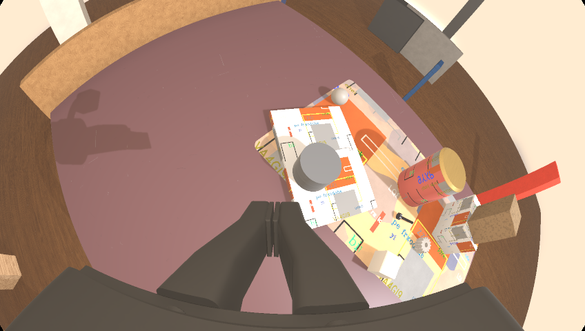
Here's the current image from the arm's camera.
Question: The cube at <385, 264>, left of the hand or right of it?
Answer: right

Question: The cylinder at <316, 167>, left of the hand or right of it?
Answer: right

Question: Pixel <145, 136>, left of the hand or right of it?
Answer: left

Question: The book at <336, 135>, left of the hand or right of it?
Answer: right

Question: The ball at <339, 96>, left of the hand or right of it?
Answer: right

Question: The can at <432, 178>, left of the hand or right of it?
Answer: right

